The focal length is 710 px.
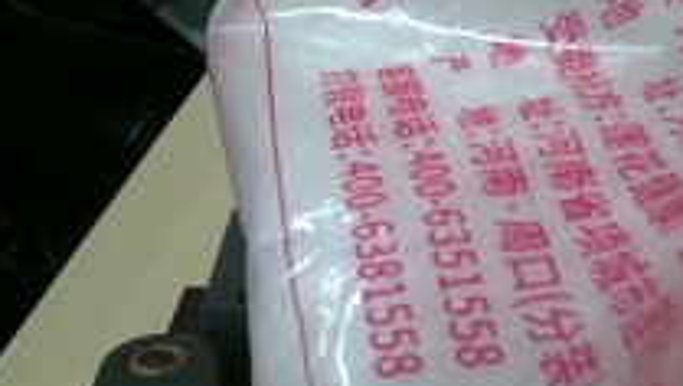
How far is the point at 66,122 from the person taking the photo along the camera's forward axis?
159.9 centimetres

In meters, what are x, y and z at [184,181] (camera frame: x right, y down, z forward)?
(-0.097, -0.006, 0.440)

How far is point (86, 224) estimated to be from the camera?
6.113ft

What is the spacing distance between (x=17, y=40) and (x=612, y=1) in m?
1.607

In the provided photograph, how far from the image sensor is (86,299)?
1.499 ft

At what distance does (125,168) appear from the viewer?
168.4 cm

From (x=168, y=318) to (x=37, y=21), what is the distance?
1311mm

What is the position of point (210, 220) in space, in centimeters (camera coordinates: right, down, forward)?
(-7.1, 1.6, 38.8)

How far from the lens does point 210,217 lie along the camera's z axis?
0.390 m

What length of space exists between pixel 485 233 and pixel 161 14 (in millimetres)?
1622

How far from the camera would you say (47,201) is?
176.4 cm

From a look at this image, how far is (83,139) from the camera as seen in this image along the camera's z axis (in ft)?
5.322

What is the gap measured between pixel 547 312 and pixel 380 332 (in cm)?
1.7

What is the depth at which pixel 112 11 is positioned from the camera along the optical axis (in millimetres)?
1566

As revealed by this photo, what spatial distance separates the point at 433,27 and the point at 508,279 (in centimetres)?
4.4

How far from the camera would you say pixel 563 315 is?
7.2 cm

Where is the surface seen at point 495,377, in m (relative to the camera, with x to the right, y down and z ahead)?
(0.015, 0.018, 0.068)
